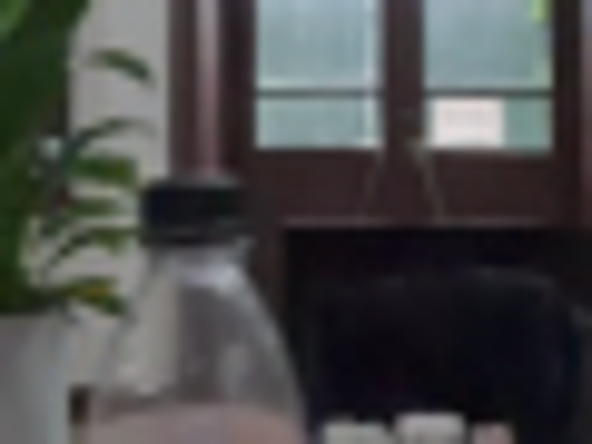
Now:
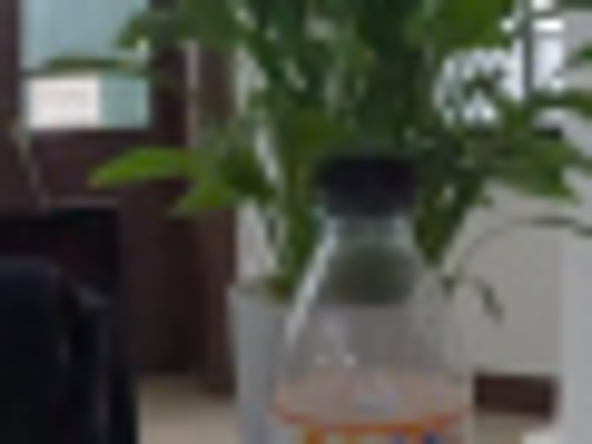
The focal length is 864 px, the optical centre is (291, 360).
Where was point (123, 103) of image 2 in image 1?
[525, 127]
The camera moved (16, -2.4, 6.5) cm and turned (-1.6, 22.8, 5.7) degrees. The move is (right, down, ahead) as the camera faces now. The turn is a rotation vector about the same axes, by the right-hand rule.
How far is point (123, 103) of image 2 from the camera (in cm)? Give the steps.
Match in image 1: (525, 127)
Lens distortion: too large to triangulate
Depth ≈ 328.6 cm
